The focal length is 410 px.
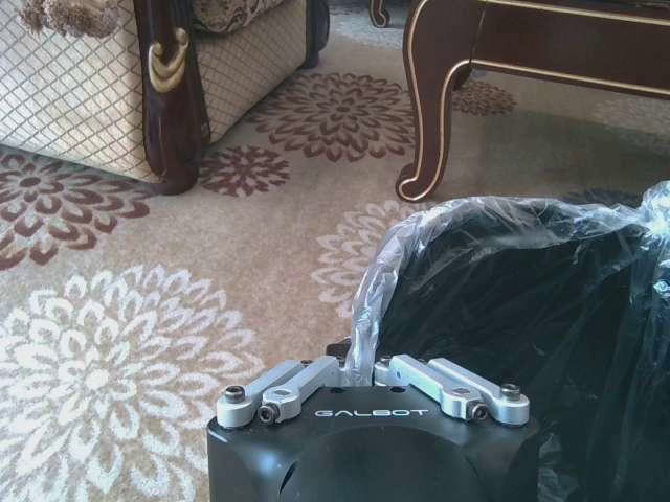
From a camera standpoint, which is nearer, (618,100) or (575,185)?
(575,185)

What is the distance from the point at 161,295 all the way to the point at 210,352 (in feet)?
0.497

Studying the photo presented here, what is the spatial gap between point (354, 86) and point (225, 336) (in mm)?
1023

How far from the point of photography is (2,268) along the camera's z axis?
2.341 feet

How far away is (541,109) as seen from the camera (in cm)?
132.4

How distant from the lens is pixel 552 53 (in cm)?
65.0

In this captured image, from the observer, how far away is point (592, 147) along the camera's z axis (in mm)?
1155

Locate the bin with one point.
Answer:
[523, 304]

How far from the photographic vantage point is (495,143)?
113.8cm

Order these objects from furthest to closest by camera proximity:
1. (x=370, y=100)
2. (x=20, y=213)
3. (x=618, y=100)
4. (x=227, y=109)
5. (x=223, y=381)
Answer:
1. (x=618, y=100)
2. (x=370, y=100)
3. (x=227, y=109)
4. (x=20, y=213)
5. (x=223, y=381)

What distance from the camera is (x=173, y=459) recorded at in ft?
1.669

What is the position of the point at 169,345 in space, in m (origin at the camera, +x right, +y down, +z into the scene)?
(-0.254, 0.135, 0.625)

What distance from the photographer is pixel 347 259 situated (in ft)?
2.558

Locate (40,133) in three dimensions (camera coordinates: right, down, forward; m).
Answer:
(-0.578, -0.242, 0.799)

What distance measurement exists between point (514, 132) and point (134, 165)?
100.9cm

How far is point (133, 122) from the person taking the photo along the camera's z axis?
2.399 ft

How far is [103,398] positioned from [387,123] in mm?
971

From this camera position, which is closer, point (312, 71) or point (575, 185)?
point (575, 185)
